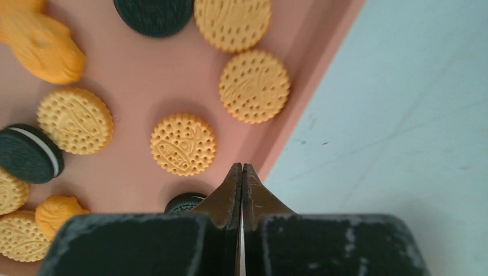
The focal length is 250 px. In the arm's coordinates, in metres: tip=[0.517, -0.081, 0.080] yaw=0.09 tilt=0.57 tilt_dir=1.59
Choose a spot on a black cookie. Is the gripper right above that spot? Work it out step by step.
Black cookie: at (156, 17)
Where the gripper would land: (240, 145)
Gap right in the picture: about -0.050 m
Gap up in the picture: about 0.088 m
Picture right, in the arm's axes = (cos(yaw), sin(yaw)) = (cos(0.09), sin(0.09)) = (0.996, 0.090)
Picture up, in the arm's axes = (-sin(yaw), cos(yaw)) = (-0.090, 0.996)
Move = gap right * picture right + gap up * picture up = -0.050 * (0.996, 0.090) + 0.088 * (-0.090, 0.996) = (-0.058, 0.083) m
Target = tip + move = (0.517, -0.081) + (-0.058, 0.083) = (0.459, 0.002) m
Distance to move = sqrt((-0.058)^2 + 0.083^2) = 0.101 m
Lined up (within 0.02 m)? 0.101 >= 0.02, so no
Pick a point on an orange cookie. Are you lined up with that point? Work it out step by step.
Orange cookie: at (183, 146)
Where the gripper would land: (240, 145)
Gap right in the picture: about -0.040 m
Gap up in the picture: about 0.004 m
Picture right, in the arm's axes = (cos(yaw), sin(yaw)) = (cos(0.09), sin(0.09)) = (0.996, 0.090)
Picture up, in the arm's axes = (-sin(yaw), cos(yaw)) = (-0.090, 0.996)
Move = gap right * picture right + gap up * picture up = -0.040 * (0.996, 0.090) + 0.004 * (-0.090, 0.996) = (-0.040, 0.000) m
Target = tip + move = (0.517, -0.081) + (-0.040, 0.000) = (0.477, -0.081) m
Distance to move = sqrt((-0.040)^2 + 0.000^2) = 0.040 m
Lined up (within 0.02 m)? 0.040 >= 0.02, so no
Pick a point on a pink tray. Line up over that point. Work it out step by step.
Pink tray: at (151, 77)
Where the gripper would land: (240, 145)
Gap right in the picture: about -0.061 m
Gap up in the picture: about 0.052 m
Picture right, in the arm's axes = (cos(yaw), sin(yaw)) = (cos(0.09), sin(0.09)) = (0.996, 0.090)
Picture up, in the arm's axes = (-sin(yaw), cos(yaw)) = (-0.090, 0.996)
Move = gap right * picture right + gap up * picture up = -0.061 * (0.996, 0.090) + 0.052 * (-0.090, 0.996) = (-0.065, 0.046) m
Target = tip + move = (0.517, -0.081) + (-0.065, 0.046) = (0.452, -0.035) m
Distance to move = sqrt((-0.065)^2 + 0.046^2) = 0.080 m
Lined up to begin with (within 0.02 m)? 0.080 >= 0.02, so no
